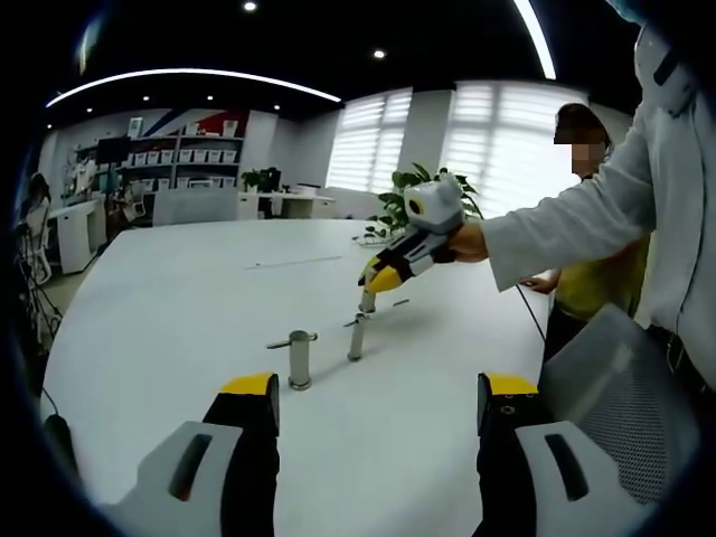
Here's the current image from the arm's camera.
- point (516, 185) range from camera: 197.4 cm
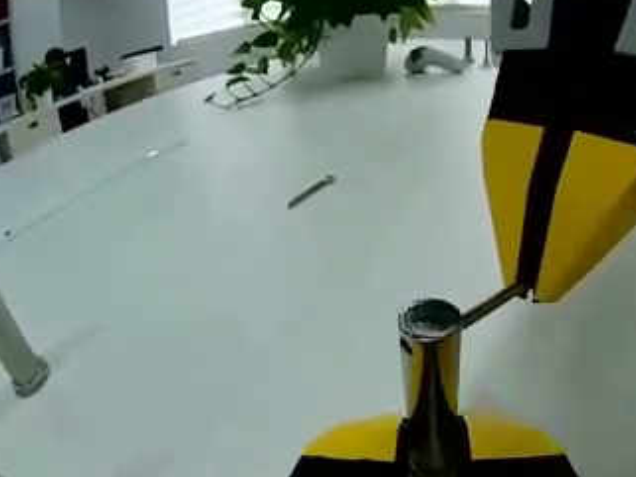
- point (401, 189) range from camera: 29.2 cm
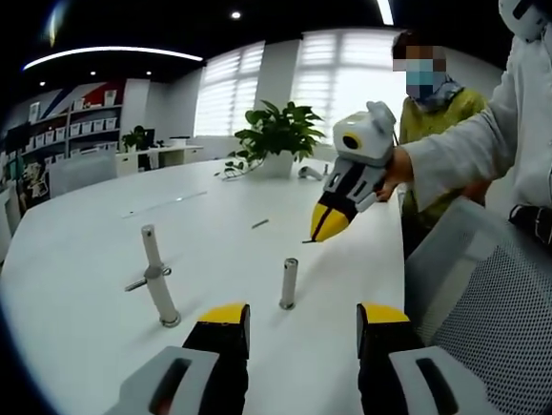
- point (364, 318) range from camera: 8.4 cm
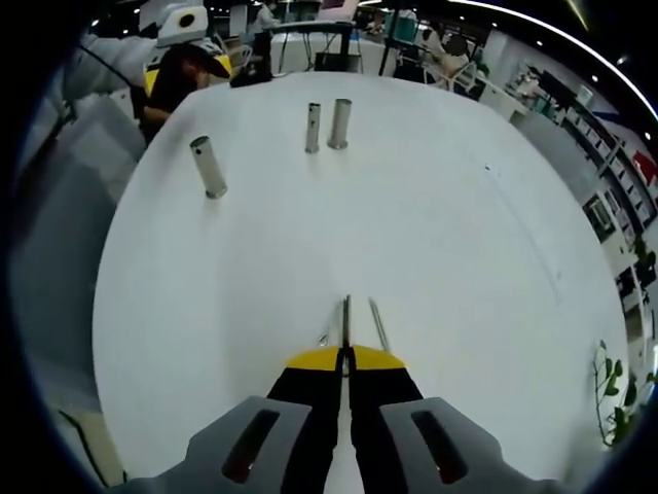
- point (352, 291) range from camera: 16.3 cm
